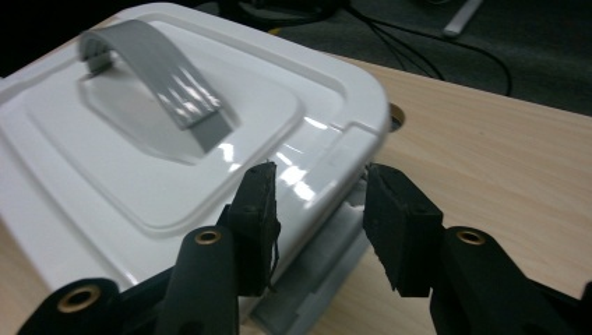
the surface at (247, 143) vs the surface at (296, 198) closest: The surface at (296, 198)
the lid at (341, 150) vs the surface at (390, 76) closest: The lid at (341, 150)
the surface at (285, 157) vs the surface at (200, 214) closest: The surface at (200, 214)
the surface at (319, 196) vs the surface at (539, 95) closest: The surface at (319, 196)
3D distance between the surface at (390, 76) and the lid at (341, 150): 270 mm
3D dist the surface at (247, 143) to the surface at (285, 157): 22 mm
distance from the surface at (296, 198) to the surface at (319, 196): 9 mm
